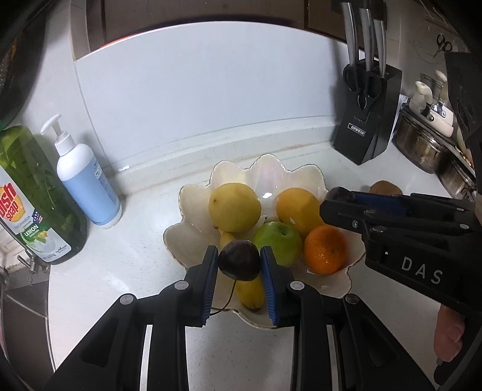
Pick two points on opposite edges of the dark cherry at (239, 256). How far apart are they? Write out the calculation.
Actual size ≈ 2.7 cm
Opposite edges: (239, 239), (239, 281)
Size in pixels = 281 − 239 = 42 px
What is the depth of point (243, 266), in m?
0.11
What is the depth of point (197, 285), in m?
0.08
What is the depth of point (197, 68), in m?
0.20
